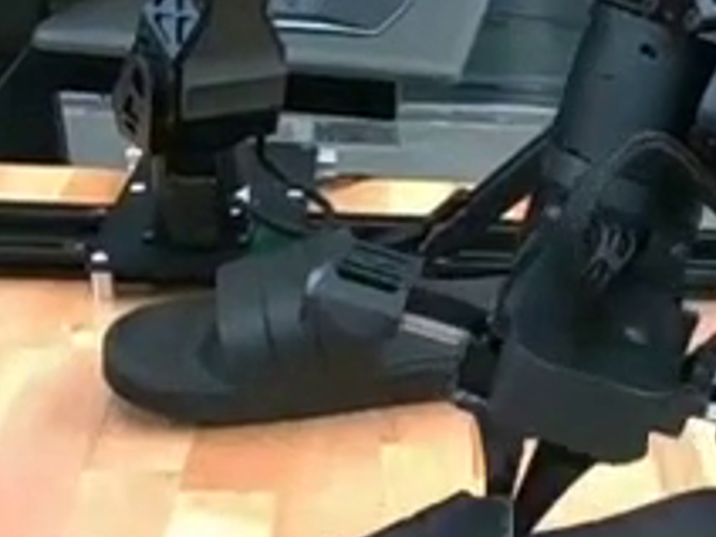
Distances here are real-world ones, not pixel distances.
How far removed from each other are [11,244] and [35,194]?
4.29 inches

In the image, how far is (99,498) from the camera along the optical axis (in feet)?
1.734

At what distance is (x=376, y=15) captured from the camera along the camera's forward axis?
3.386 ft

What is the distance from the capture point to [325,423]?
0.584 m

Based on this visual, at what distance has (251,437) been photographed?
22.48 inches

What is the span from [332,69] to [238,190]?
0.868 ft

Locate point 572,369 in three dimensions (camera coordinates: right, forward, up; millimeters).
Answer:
(65, 322, -30)

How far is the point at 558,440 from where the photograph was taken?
0.331 meters

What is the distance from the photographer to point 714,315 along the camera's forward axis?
0.697 m

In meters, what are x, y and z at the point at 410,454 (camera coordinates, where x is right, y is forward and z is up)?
(0.028, 0.559, -0.096)

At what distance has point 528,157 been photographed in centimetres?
68.1

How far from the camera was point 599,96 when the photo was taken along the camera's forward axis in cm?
33.5

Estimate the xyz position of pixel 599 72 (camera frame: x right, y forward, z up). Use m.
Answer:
(0.075, 0.335, 0.060)

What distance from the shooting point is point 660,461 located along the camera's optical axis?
0.553 meters
